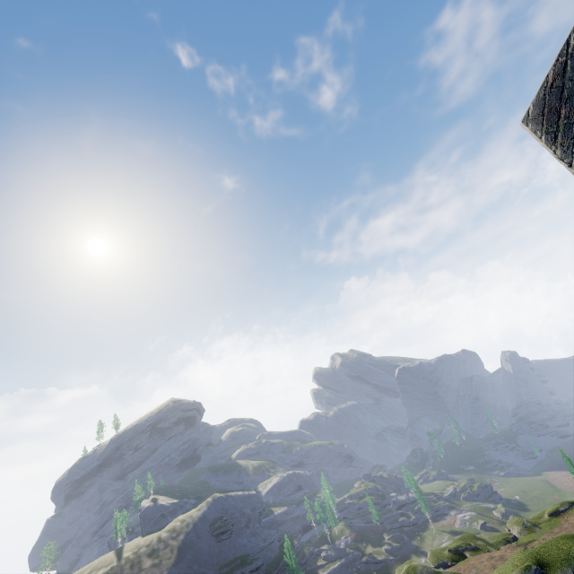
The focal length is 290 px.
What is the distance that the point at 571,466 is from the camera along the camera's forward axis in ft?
252

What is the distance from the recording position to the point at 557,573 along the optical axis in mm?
23750

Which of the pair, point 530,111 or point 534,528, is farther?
point 534,528

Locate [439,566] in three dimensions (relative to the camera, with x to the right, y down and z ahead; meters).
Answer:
(23.39, 42.98, 44.16)

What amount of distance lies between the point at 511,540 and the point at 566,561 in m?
32.3

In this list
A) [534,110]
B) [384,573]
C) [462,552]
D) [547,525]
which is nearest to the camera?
[534,110]

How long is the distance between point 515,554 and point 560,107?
1561 inches

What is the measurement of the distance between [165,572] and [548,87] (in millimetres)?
110237

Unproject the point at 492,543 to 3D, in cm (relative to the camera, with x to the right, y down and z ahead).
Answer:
(3313, 4135, 4619)

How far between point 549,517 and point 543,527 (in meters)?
3.42

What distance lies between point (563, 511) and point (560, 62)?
76371 mm

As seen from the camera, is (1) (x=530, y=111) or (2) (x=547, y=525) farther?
(2) (x=547, y=525)

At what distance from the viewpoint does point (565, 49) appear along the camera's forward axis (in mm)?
3295

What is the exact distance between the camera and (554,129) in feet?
11.4

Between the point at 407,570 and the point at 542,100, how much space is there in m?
43.8

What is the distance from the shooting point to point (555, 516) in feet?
161

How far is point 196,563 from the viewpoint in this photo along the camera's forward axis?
261ft

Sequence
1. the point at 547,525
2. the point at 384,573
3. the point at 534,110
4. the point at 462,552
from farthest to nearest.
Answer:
the point at 384,573 → the point at 547,525 → the point at 462,552 → the point at 534,110

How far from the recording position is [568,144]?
11.1 ft

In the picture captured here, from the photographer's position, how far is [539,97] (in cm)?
355

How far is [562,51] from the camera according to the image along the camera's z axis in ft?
10.9

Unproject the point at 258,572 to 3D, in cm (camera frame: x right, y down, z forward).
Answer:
(-776, 7851, 7888)
